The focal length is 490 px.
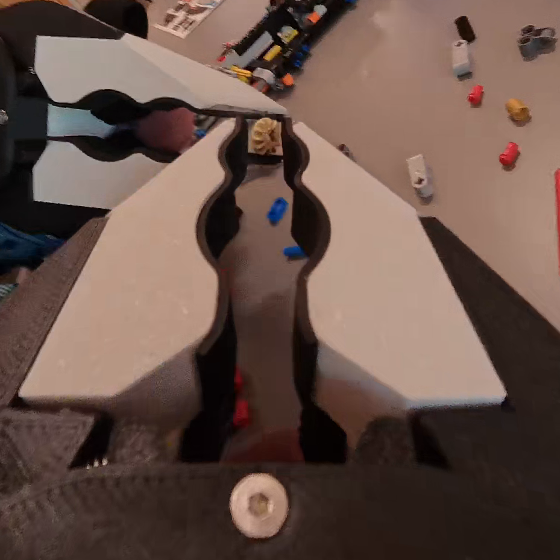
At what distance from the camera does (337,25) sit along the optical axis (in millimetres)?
353

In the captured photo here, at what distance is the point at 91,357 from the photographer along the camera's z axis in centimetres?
7.2

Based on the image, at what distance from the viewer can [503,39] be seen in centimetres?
24.5

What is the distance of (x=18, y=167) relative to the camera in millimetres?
191

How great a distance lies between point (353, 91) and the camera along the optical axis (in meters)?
0.299

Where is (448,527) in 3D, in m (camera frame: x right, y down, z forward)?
(0.017, 0.023, 0.056)

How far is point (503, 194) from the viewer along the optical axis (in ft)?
0.674

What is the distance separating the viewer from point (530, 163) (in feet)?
0.669

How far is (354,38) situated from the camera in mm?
328

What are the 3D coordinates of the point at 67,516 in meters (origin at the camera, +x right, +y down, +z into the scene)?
(-0.021, 0.022, 0.055)

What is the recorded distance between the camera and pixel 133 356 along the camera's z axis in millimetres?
72
